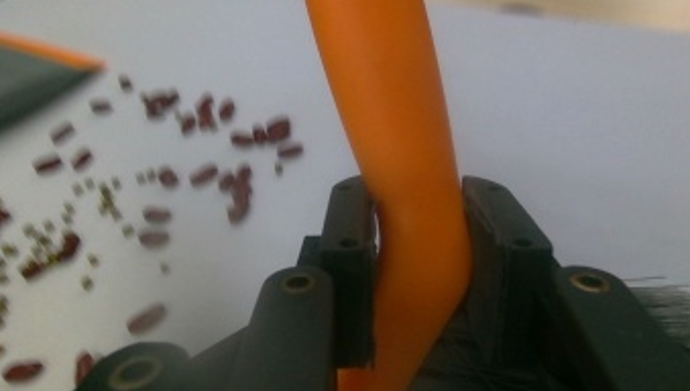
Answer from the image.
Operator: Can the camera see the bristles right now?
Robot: Yep.
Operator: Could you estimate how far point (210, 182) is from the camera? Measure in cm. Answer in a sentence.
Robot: I'd estimate 25.5 cm.
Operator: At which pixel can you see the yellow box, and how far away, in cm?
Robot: This image doesn't seem to have a yellow box in it.
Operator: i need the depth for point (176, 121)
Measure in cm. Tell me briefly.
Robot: Around 29.9 cm.
